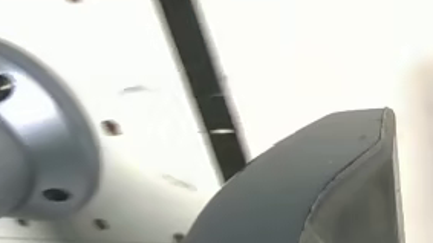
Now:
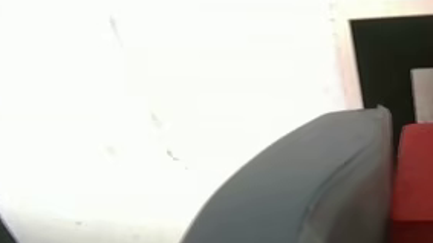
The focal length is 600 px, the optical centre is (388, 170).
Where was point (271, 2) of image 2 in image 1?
out of view
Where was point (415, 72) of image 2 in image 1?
out of view
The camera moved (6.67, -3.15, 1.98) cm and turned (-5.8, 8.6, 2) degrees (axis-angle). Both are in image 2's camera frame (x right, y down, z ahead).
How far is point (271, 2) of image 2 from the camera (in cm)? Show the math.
Match in image 1: out of view, so can't triangulate
Estimated depth ≈ 18.4 cm
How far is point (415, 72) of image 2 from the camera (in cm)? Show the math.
Match in image 1: out of view, so can't triangulate
Estimated depth ≈ 19.4 cm
